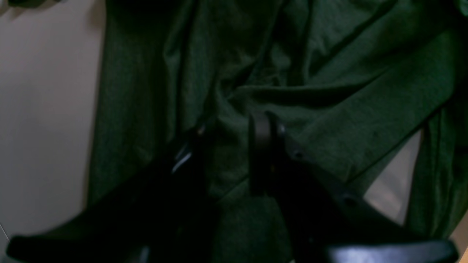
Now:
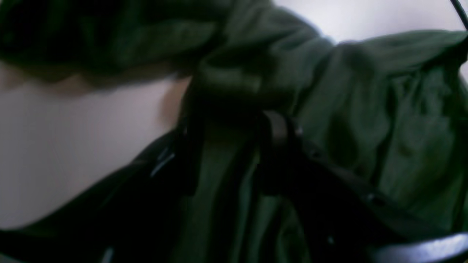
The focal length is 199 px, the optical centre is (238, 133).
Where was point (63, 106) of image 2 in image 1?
[42, 13]
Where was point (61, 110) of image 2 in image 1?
[41, 16]
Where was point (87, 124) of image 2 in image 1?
[60, 23]
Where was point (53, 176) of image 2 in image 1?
[40, 59]
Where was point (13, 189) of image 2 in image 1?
[16, 69]
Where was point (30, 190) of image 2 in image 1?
[26, 69]
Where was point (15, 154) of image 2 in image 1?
[15, 47]
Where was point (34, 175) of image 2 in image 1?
[28, 60]
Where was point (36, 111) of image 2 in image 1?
[25, 19]
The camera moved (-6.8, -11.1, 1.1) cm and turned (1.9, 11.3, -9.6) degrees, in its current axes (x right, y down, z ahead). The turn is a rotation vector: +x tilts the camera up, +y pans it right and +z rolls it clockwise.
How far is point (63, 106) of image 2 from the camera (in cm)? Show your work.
In image 1: (42, 13)
Lens distortion: too large to triangulate
Estimated depth ≈ 12.5 cm
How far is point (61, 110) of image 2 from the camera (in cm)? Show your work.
In image 1: (41, 16)
Lens distortion: too large to triangulate
Estimated depth ≈ 12.5 cm
